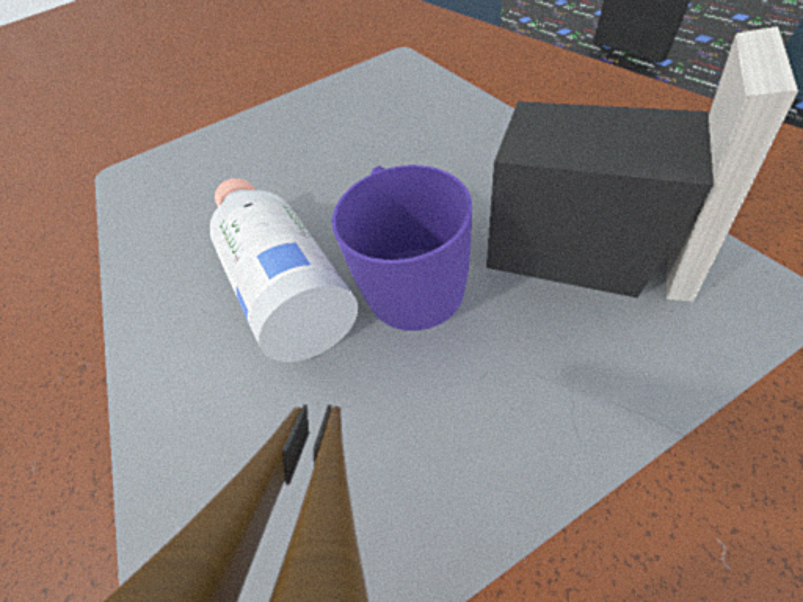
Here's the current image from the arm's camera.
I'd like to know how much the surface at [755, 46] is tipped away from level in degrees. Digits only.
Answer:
10
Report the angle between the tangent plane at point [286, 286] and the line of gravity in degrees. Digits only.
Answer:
89
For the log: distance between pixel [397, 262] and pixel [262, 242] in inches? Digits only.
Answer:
3.4
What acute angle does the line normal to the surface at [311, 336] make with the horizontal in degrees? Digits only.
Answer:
0
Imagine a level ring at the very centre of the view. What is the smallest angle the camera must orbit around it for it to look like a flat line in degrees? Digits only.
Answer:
55
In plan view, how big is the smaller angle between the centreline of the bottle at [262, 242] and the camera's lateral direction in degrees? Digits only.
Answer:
57
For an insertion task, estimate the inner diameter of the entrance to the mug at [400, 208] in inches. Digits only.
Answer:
2.7
